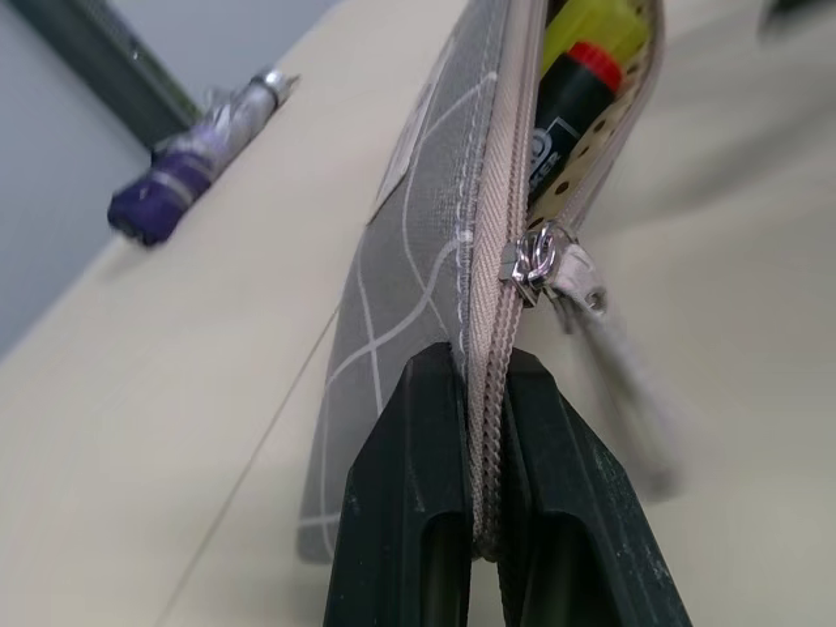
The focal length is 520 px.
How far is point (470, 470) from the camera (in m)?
0.070
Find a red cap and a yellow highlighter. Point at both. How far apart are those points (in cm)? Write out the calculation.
Red cap: at (584, 52), depth ≈ 13.9 cm
Yellow highlighter: at (610, 25), depth ≈ 14.4 cm
Difference in the image plane ≈ 1.4 cm
Depth difference = 14.4 - 13.9 = 0.5 cm
Straight-line distance = sqrt(difference in the image plane^2 + depth difference^2) = sqrt(1.4^2 + 0.5^2) = 1.5 cm
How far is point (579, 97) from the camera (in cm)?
13.6
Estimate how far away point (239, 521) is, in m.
0.190
